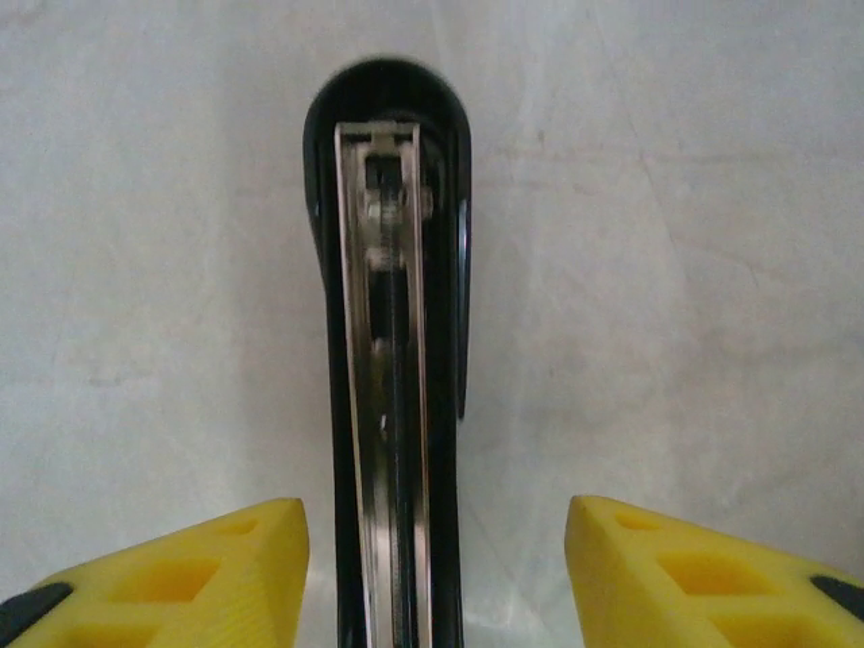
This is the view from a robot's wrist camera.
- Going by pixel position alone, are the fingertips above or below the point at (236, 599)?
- In the picture, the fingertips are above the point at (236, 599).
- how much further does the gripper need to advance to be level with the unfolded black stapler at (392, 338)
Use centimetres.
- 1.0 centimetres or so.
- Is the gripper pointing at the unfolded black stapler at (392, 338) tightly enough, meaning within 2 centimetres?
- no
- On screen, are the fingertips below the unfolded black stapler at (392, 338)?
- Yes.
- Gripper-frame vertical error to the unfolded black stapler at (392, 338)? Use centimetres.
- It's 3.2 centimetres up.
